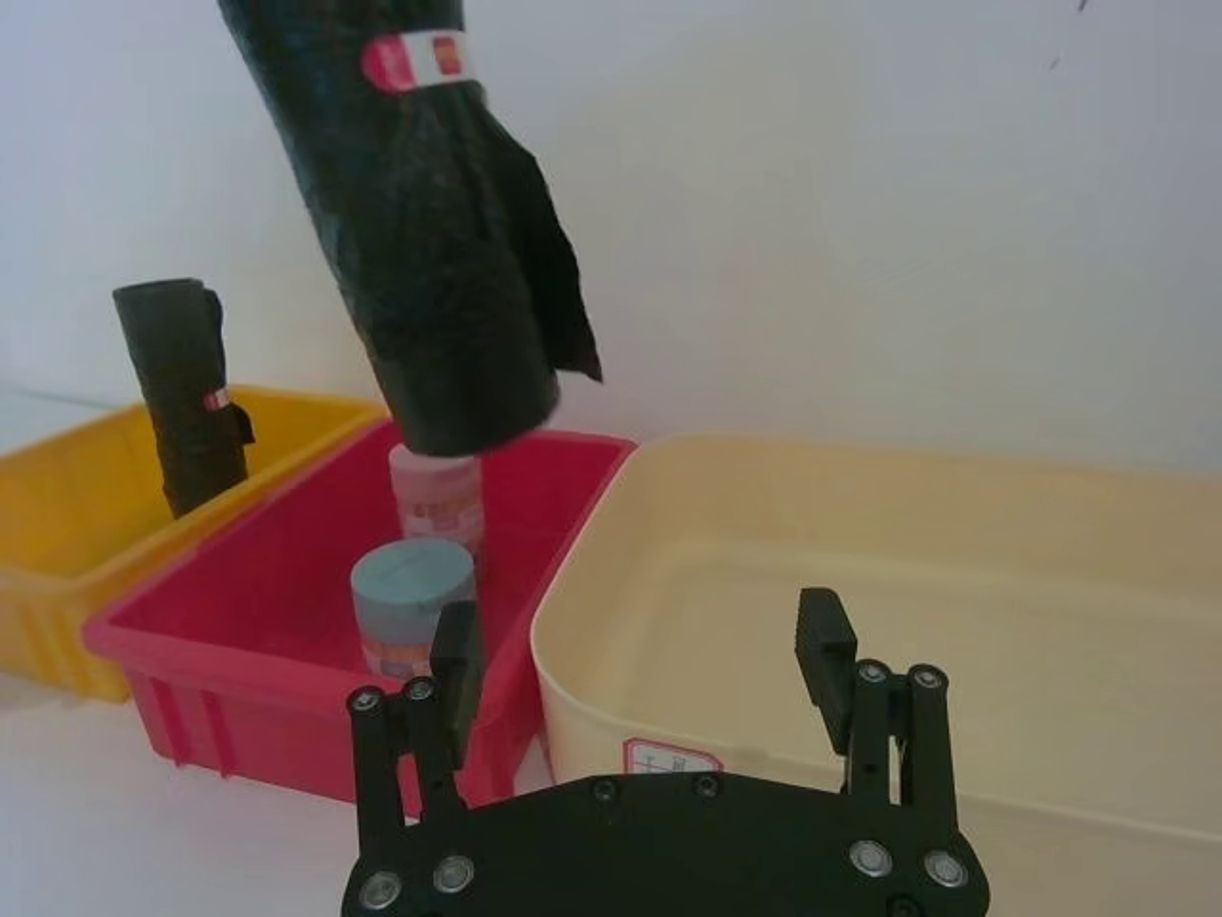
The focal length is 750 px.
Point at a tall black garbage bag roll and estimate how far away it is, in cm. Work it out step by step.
Pixel: (447, 249)
Endpoints: (320, 239), (526, 152)
Span in the image = sqrt((526 - 320)**2 + (239 - 152)**2) = 224 px
Physical span ~ 5.3 cm
Depth = focal length * physical span / span in the image = 750 * 5.3 / 224 = 17.7 cm
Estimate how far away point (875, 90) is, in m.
0.404
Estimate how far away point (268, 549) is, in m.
0.383
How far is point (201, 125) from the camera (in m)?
0.532
